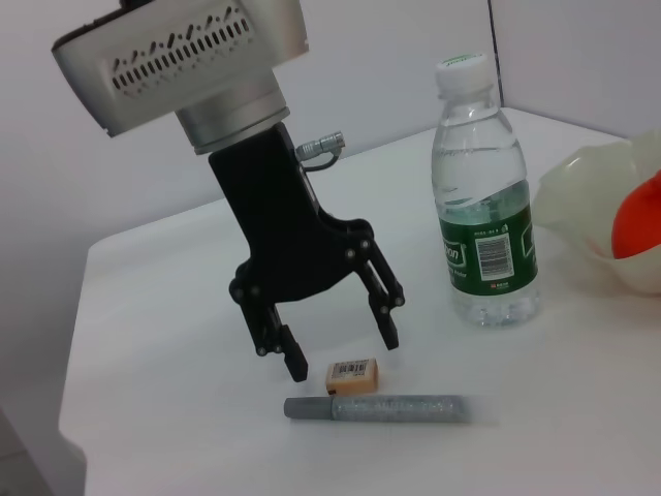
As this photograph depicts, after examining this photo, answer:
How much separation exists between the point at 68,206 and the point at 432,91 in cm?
50.2

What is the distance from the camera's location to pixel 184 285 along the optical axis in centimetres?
61.5

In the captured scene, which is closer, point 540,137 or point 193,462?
point 193,462

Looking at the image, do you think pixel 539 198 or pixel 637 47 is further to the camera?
pixel 637 47

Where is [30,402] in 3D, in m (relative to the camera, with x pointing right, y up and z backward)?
(-0.423, -0.211, -0.870)

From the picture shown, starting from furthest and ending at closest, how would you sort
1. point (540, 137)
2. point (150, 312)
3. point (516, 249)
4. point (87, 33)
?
point (540, 137) > point (150, 312) > point (516, 249) > point (87, 33)

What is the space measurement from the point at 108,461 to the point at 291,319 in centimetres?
16.9

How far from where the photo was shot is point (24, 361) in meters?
0.84

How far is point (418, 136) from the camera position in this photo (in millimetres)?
868

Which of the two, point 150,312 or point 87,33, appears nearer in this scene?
point 87,33

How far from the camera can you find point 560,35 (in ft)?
2.38

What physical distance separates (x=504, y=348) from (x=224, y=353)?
0.21 meters

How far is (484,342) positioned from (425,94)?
0.53 metres

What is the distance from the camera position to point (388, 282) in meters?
0.38

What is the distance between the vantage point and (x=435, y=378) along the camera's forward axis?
39.8 cm

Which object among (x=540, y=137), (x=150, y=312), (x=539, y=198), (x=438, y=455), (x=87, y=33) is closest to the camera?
(x=87, y=33)

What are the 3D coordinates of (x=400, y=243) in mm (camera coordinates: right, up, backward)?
(59, 6, -586)

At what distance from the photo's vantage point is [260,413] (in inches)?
16.10

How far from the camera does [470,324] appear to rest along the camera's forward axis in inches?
17.35

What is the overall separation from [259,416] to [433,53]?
60.5 centimetres

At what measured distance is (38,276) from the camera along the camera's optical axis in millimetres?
807

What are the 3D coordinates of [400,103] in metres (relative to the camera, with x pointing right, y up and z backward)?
(0.086, 0.201, -0.865)

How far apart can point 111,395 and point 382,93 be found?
0.55 meters
